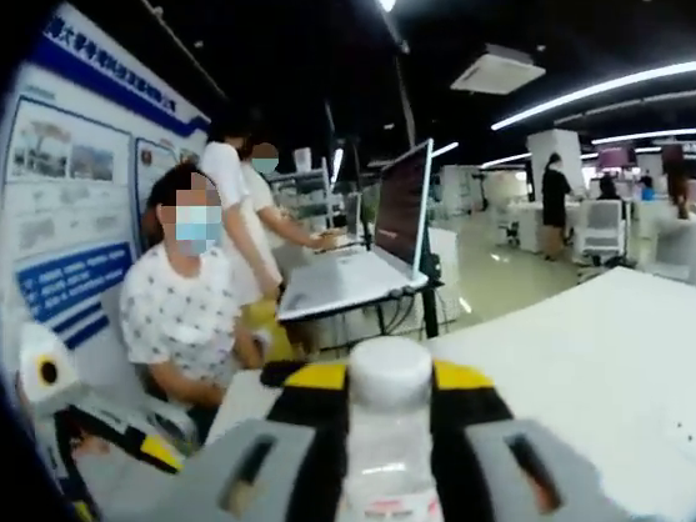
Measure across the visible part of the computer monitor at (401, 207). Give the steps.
True size ≈ 22.4 cm
Edges: (395, 259), (409, 151)
Apparent size = √((409 − 395)² + (259 − 151)²) = 109 px
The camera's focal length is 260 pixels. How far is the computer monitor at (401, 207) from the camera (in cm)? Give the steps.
Distance from the camera = focal length × true size / apparent size = 260 × 22.4 / 109 = 53.4 cm
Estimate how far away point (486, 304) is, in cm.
233.1
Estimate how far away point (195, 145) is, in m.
2.109
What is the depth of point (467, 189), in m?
5.482
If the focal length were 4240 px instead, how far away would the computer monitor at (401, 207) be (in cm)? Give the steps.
Distance from the camera = focal length × true size / apparent size = 4240 × 22.4 / 109 = 871.3 cm
